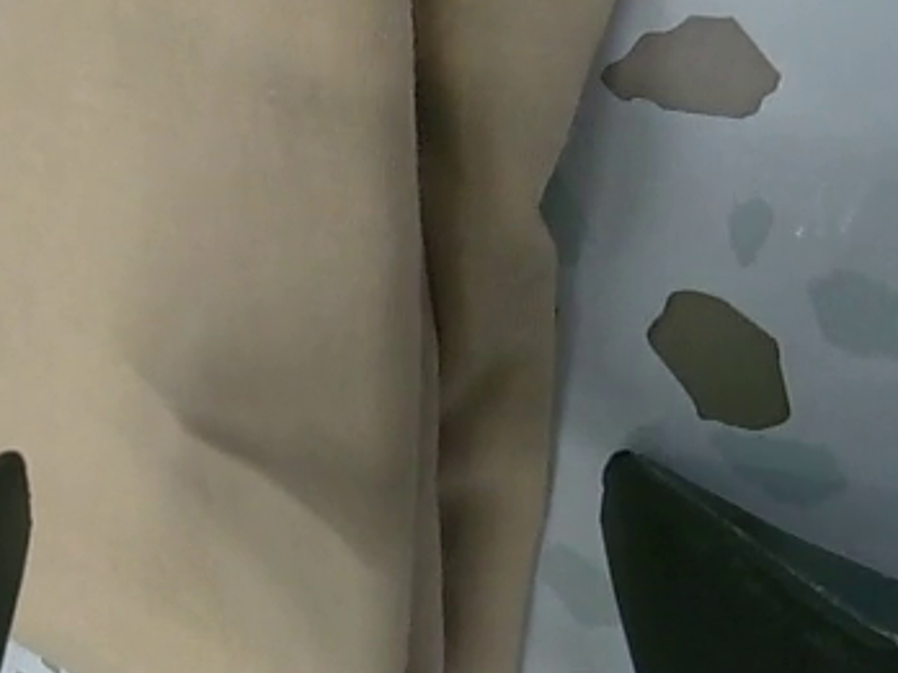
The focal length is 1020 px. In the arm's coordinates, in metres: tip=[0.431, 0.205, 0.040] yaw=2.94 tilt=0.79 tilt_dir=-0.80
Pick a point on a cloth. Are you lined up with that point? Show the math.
Cloth: pixel (145, 55)
Spot straight below the gripper: (315, 475)
Gap right in the image ≈ -0.031 m
Gap up in the image ≈ 0.057 m
Image right, in the arm's axes = (cos(yaw), sin(yaw)) = (cos(2.94), sin(2.94)) = (-0.980, 0.200)
Image up, in the arm's axes = (-sin(yaw), cos(yaw)) = (-0.200, -0.980)
Move = gap right × image right + gap up × image up = -0.031 × (-0.980, 0.200) + 0.057 × (-0.200, -0.980) = (0.019, -0.062) m
Goal = tip + move = (0.431, 0.205) + (0.019, -0.062) = (0.450, 0.143) m
Length of the move = √(0.019² + (-0.062)²) = 0.065 m
Lined up (within 0.02 m)? 0.065 ≥ 0.02, so no
